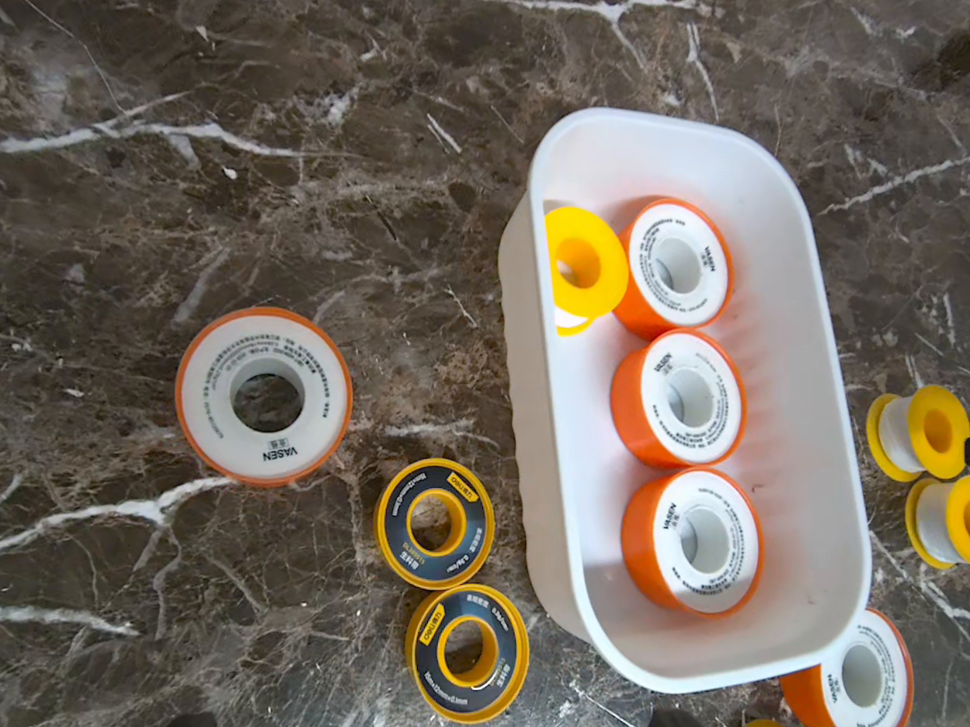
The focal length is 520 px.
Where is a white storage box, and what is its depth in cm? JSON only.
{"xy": [614, 161], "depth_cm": 27.5}
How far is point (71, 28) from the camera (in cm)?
24.4
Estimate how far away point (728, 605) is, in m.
0.268
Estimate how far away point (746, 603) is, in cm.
26.9
